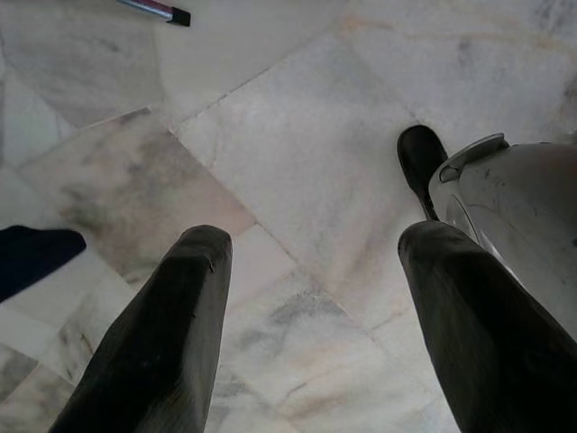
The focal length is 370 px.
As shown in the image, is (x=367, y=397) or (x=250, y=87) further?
(x=367, y=397)

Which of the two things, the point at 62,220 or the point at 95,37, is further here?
the point at 62,220

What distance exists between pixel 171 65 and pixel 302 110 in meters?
0.239

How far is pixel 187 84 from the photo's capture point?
2.073ft

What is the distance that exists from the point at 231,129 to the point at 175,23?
19.0 cm

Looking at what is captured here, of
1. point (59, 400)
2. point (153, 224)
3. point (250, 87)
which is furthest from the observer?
point (59, 400)

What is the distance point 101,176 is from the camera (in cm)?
70.5

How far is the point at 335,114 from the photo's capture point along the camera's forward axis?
61.0cm

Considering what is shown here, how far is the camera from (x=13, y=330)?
2.867ft

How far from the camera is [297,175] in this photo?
643 millimetres

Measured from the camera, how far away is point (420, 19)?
0.560m

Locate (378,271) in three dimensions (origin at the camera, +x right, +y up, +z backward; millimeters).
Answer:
(155, -102, -660)

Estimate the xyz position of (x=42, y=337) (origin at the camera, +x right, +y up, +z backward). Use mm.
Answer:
(-589, -290, -859)

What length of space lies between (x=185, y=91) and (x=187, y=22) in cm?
11.0

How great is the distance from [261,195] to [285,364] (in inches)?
13.87

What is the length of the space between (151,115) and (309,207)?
0.328 meters

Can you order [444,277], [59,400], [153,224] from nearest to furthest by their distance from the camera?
[444,277] → [153,224] → [59,400]

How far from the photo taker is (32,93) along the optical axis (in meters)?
0.687

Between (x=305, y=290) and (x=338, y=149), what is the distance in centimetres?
26.8

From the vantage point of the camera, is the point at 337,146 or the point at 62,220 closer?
the point at 337,146

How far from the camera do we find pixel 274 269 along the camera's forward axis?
693mm

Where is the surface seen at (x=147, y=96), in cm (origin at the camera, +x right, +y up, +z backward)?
(-25.7, 21.1, -64.8)

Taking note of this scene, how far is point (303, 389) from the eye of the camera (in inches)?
29.63
